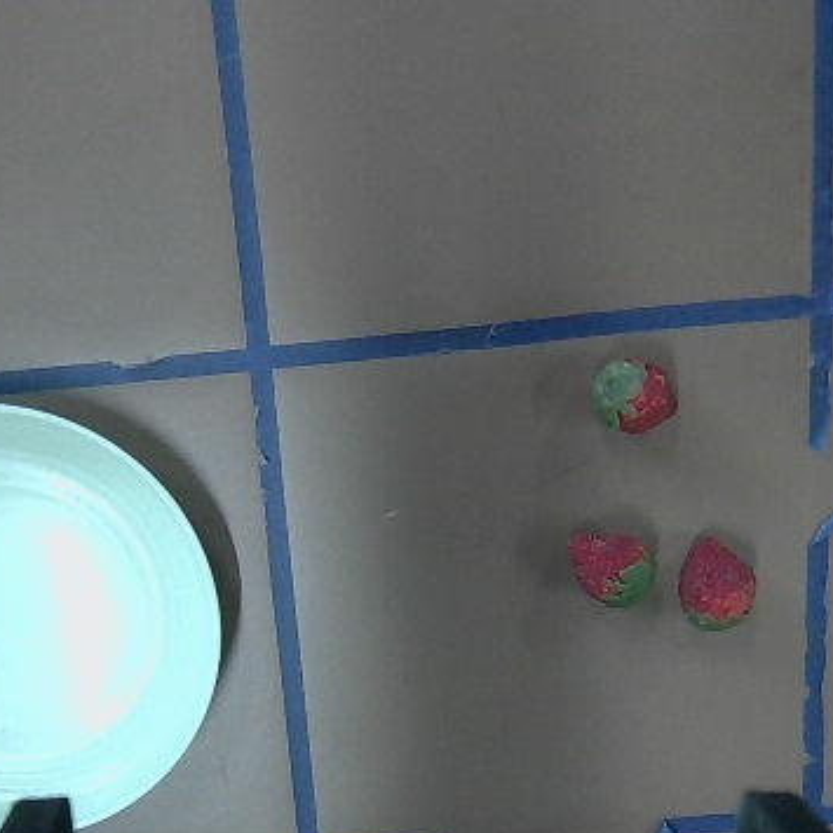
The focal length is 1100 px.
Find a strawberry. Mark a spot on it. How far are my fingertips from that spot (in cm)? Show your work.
Where the fingertips would meet: at (402, 825), depth ~ 15.9 cm
Strawberry: at (615, 564), depth ~ 46.3 cm
Ahead = object depth - fingertip depth = 46.3 - 15.9 = 30.4 cm
Right of the fingertips ~ 11.2 cm
Down from the fingertips ~ -3.6 cm
Total distance = sqrt(ahead**2 + right**2 + down**2) = sqrt(30.4**2 + 11.2**2 + (-3.6)**2) = 32.6 cm
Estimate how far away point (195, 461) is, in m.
0.482
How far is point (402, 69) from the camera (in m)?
0.443
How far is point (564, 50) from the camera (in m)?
0.440
